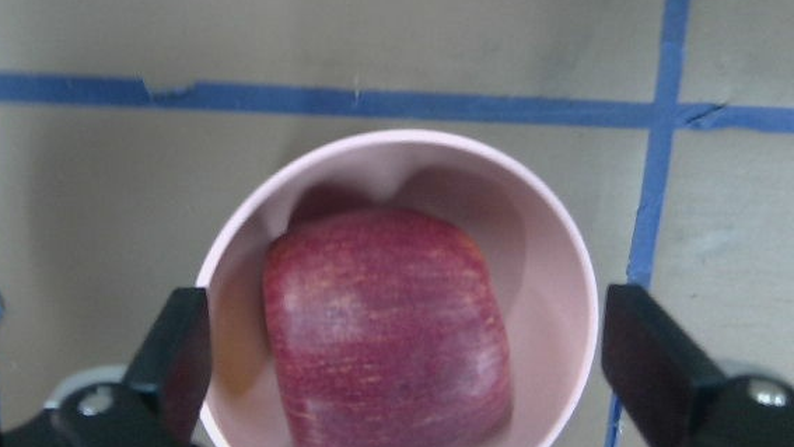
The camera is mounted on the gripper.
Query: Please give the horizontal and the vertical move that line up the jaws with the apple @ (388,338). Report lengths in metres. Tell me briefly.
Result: Just 0.003 m left and 0.017 m down.
